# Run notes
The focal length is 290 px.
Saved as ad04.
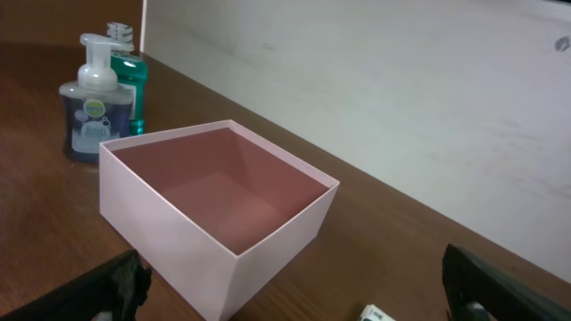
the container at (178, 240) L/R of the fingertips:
left
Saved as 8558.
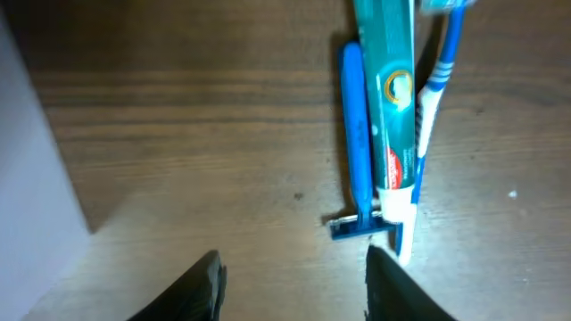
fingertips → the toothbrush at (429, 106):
4.5 in
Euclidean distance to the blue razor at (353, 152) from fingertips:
3.3 in
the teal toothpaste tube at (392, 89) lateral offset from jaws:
2.1 in to the right
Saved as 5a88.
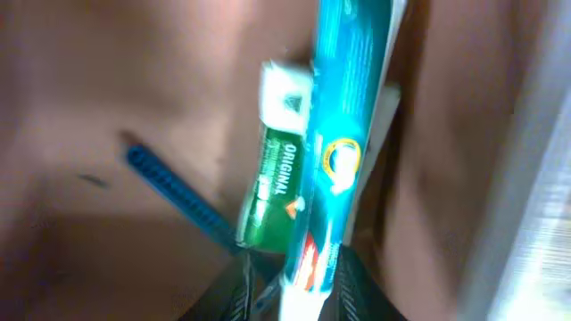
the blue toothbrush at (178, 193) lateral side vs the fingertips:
left
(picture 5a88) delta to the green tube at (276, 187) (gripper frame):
0.1 in to the left, 0.2 in up, 1.6 in forward
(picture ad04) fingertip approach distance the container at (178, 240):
4.7 in
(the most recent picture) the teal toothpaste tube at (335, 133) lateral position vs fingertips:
0.7 in to the right
